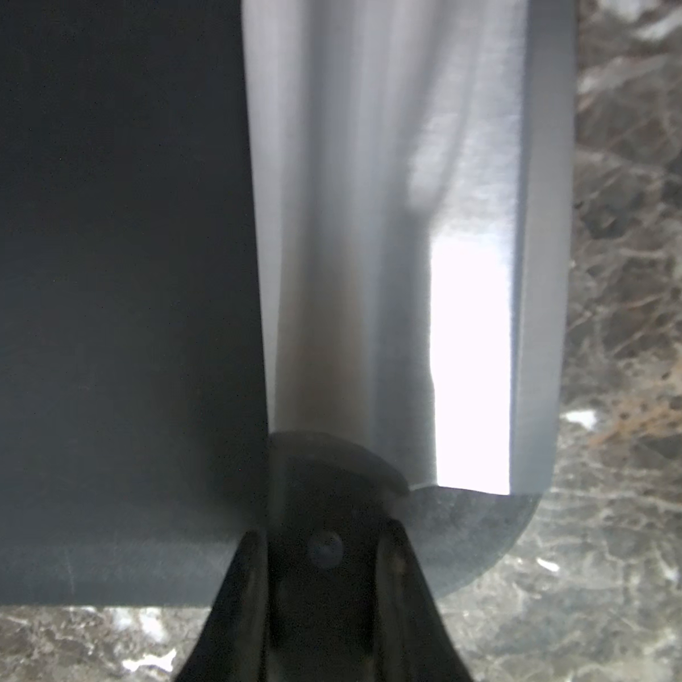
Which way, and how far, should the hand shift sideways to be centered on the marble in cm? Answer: 10.2 to the right
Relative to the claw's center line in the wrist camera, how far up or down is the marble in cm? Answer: 1.2 down
